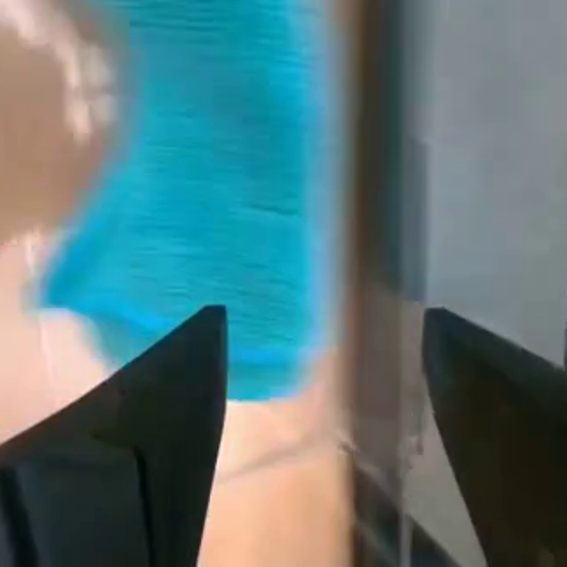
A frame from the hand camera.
* **end effector to the teal towel located at column 174, row 245 axial (inches):** 4
